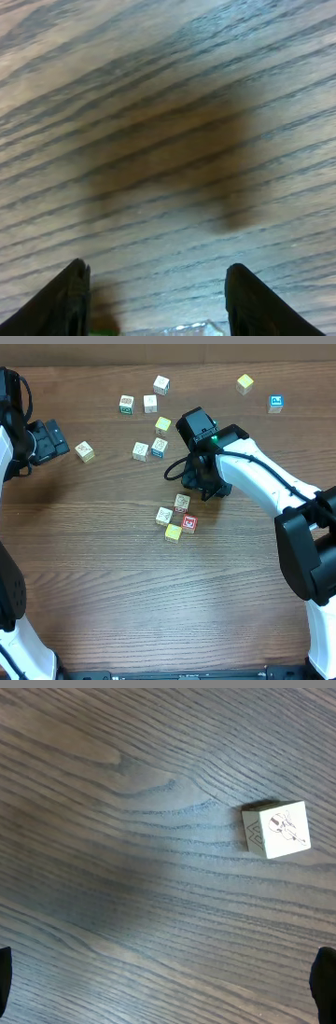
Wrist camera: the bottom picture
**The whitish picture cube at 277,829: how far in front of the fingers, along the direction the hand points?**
Measured along the approach axis, the fingertips are short of the whitish picture cube at 277,829 by 107 mm.

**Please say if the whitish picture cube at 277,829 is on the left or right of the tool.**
Horizontally, the whitish picture cube at 277,829 is offset from the gripper to the right.

